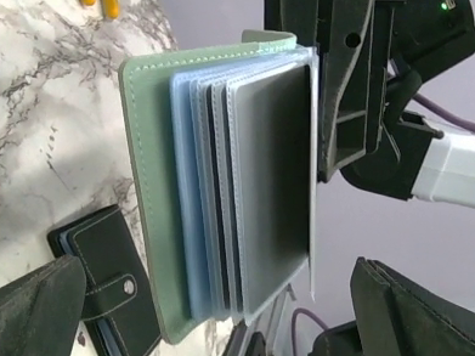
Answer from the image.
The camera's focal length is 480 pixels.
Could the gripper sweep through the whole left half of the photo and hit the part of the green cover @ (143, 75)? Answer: yes
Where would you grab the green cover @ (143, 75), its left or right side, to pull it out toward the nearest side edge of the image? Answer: left
